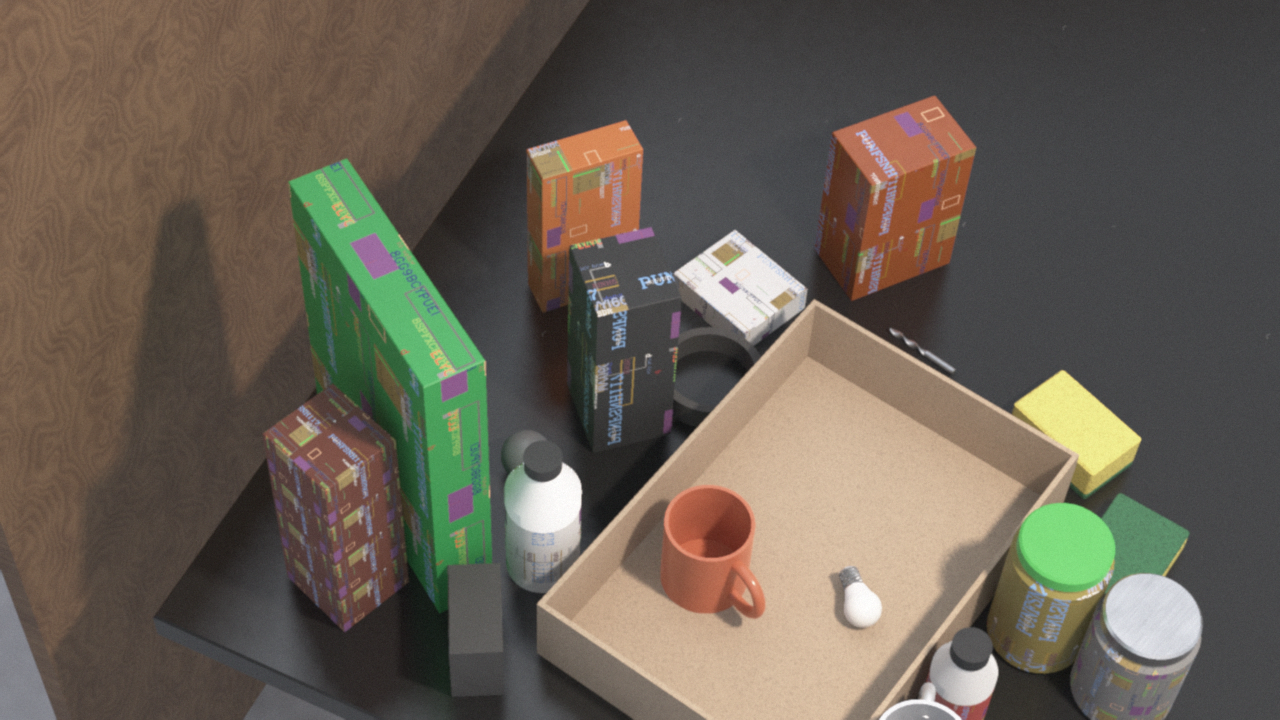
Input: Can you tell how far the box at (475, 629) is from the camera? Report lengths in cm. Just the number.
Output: 167
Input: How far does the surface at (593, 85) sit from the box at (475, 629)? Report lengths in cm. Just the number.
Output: 65
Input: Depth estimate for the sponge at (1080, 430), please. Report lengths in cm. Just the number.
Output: 184
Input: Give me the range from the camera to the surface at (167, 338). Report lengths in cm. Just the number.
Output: 187
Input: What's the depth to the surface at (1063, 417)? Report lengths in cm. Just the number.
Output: 185
